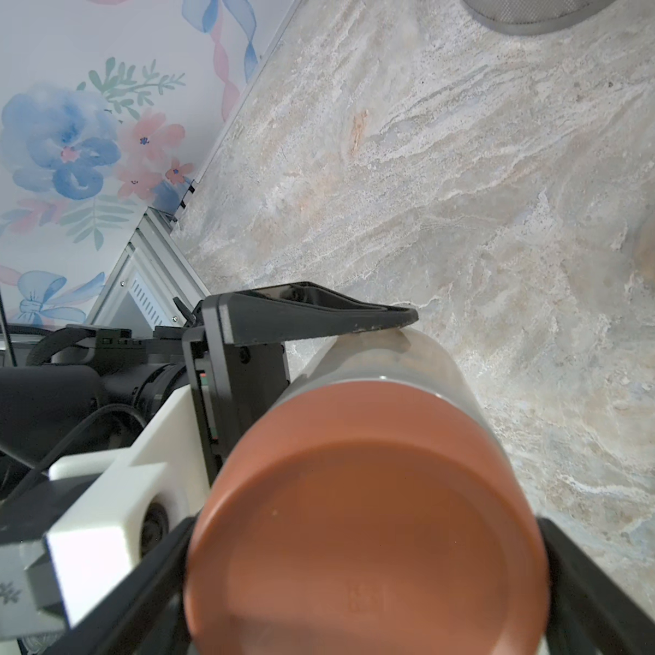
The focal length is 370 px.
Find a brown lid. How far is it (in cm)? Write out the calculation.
Position in the image: (369, 540)
Edge pixels: (200, 518), (533, 518)
Span in pixels = 533 - 200 = 333 px
True span ≈ 6.7 cm
Depth = focal length · true span / span in pixels = 370 · 6.7 / 333 = 7.4 cm
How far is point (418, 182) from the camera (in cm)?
43.1
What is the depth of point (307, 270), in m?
0.495
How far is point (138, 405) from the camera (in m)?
0.195
